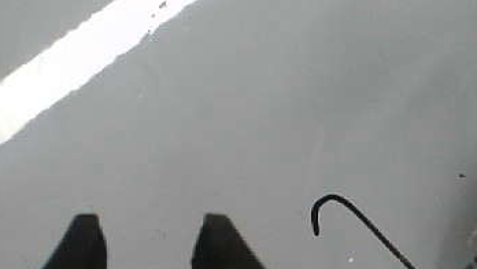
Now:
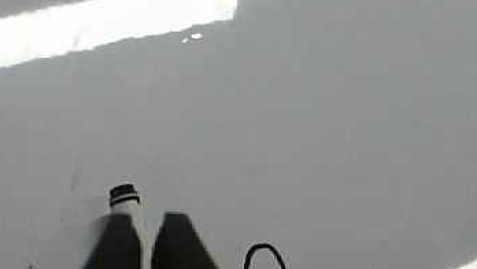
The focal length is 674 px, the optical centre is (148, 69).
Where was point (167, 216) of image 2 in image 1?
[208, 218]
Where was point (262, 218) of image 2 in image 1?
[313, 170]
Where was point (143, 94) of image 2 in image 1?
[131, 94]
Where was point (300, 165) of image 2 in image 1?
[332, 94]
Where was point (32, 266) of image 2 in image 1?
out of view
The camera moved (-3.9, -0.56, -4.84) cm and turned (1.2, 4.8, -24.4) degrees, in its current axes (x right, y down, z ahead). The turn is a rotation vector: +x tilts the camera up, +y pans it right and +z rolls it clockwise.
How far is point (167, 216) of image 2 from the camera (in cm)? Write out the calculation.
Same point in image 1: (208, 218)
Lens distortion: small
With the camera's turn undone = (208, 218) rotated by (-1.2, -4.8, 24.4) degrees = (83, 232)
Disparity in x = 83 - 167 = -84 px
Pixels from centre = 83 - 148 = -65 px
Depth = (focal length · move right - pixels from centre · move ahead) / disparity = (674 · (-3.9) - (-65) · (-4.84)) / (-84) = (-2628.6 - 314.6) / (-84) = -2943.2 / (-84) = 35.0 cm
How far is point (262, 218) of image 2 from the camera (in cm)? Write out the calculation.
Same point in image 1: (313, 170)
Lens distortion: small
With the camera's turn undone = (313, 170) rotated by (-1.2, -4.8, 24.4) degrees = (198, 230)
Disparity in x = 198 - 262 = -64 px
Pixels from centre = 198 - 148 = 50 px
Depth = (focal length · move right - pixels from centre · move ahead) / disparity = (674 · (-3.9) - 50 · (-4.84)) / (-64) = (-2628.6 - (-242)) / (-64) = -2386.6 / (-64) = 37.3 cm
